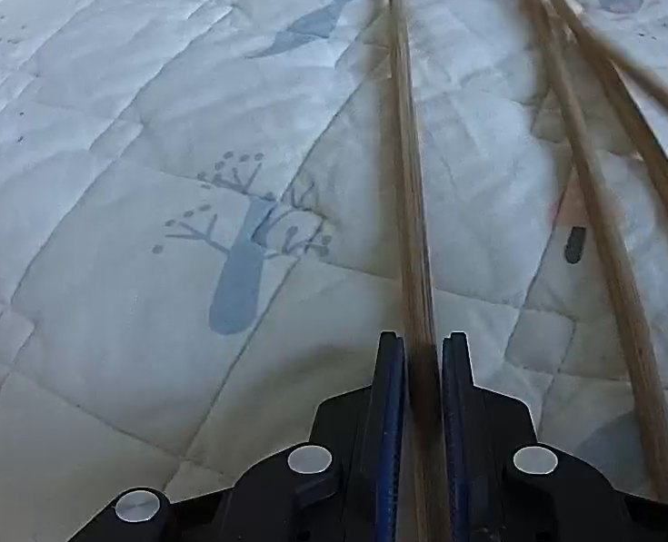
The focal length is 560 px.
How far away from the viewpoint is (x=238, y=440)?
5.06 inches

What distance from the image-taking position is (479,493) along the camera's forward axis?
7.5 centimetres

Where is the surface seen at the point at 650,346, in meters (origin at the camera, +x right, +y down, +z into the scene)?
(0.079, 0.021, 0.126)

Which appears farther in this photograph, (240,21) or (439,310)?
(240,21)

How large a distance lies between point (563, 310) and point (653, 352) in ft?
0.087

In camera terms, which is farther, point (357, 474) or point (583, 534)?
point (357, 474)

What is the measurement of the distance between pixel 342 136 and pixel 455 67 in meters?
0.053

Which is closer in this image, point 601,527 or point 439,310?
point 601,527

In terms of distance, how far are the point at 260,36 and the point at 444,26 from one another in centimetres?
7.3

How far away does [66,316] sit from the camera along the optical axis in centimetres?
14.9

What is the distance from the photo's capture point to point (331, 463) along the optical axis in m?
0.082

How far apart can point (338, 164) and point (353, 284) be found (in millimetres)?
42

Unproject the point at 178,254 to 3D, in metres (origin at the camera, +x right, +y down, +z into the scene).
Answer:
(-0.045, -0.004, 0.157)

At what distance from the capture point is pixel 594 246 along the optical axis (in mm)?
146

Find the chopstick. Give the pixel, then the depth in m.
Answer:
[408, 167], 0.163 m

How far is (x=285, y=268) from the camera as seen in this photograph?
15.2 centimetres

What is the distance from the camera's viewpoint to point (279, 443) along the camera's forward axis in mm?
128

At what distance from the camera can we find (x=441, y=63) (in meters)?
0.190
